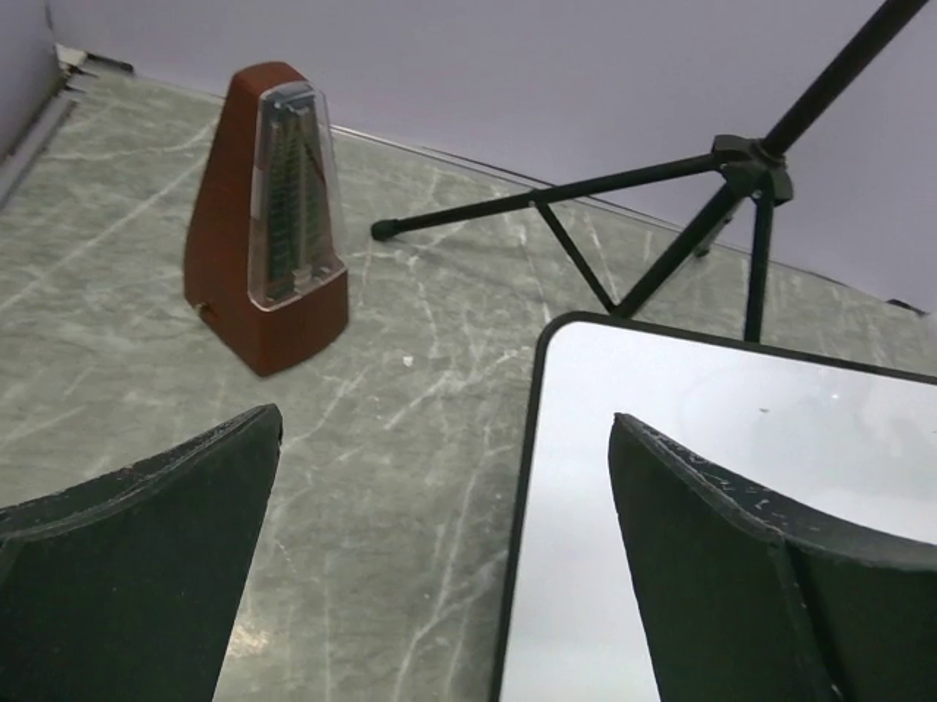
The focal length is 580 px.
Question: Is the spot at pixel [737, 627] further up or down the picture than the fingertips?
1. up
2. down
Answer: 2

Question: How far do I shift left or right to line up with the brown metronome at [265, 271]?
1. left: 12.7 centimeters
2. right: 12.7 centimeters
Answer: 1

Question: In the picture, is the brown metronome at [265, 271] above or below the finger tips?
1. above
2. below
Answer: 1

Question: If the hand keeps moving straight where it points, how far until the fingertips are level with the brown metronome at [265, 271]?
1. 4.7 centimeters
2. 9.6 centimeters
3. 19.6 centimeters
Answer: 3

